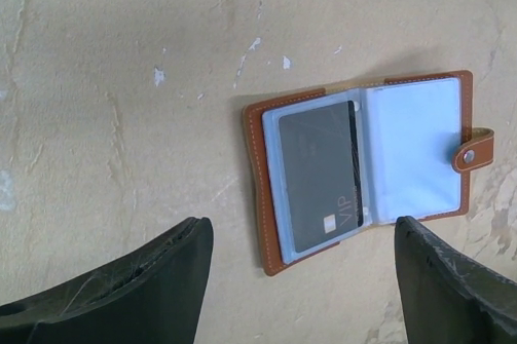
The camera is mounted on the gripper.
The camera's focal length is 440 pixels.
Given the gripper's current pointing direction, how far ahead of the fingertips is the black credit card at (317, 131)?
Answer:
around 10.2cm
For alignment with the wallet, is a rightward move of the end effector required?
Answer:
yes
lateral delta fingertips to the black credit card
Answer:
0.3cm right
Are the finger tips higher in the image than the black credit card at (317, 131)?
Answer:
no
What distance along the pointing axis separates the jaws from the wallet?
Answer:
around 11.0cm
